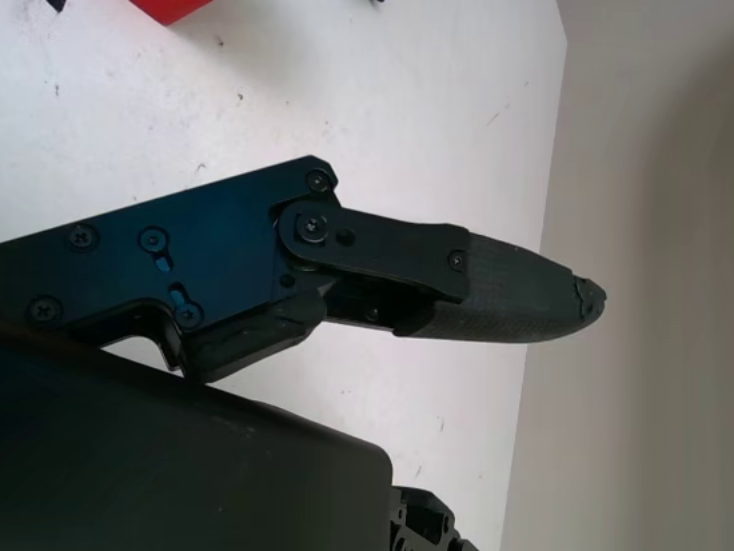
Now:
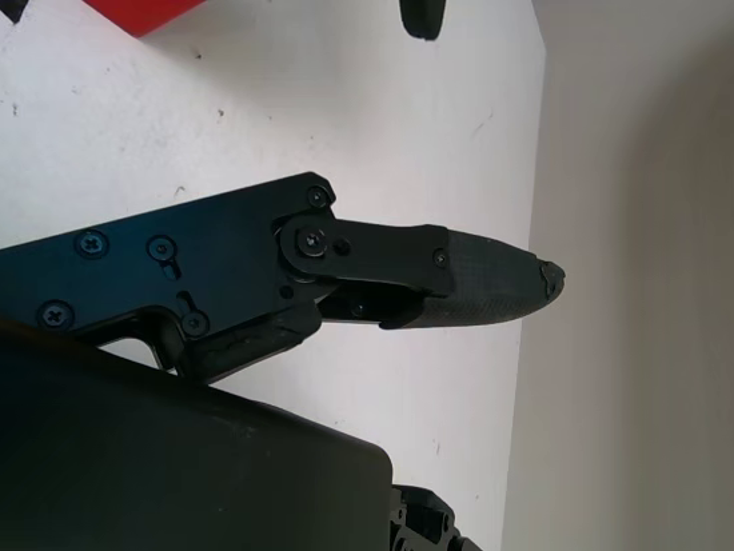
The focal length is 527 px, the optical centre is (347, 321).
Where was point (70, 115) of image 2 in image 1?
[104, 96]
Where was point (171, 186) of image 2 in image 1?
[193, 163]
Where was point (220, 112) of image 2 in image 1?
[240, 96]
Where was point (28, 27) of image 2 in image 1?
[70, 15]
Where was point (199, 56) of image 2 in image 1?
[221, 44]
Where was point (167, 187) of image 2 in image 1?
[189, 164]
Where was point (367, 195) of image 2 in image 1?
[379, 179]
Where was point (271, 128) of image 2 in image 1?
[288, 112]
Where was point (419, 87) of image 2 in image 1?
[434, 76]
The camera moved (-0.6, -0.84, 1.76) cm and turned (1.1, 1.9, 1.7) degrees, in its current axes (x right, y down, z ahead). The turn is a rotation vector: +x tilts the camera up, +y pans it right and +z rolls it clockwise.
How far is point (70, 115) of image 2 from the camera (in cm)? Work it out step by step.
Same point in image 1: (104, 96)
Lens distortion: small
Corrected for the turn = (104, 96) rotated by (-1.1, -1.9, -1.7) degrees = (78, 112)
Disparity in x = 78 - 70 = 8 px, too small to triangulate
Depth ≈ 18.2 cm
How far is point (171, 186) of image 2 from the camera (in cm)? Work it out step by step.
Same point in image 1: (193, 163)
Lens distortion: small
Corrected for the turn = (193, 163) rotated by (-1.1, -1.9, -1.7) degrees = (170, 177)
Disparity in y = 177 - 186 = -9 px, too small to triangulate
Depth ≈ 21.8 cm
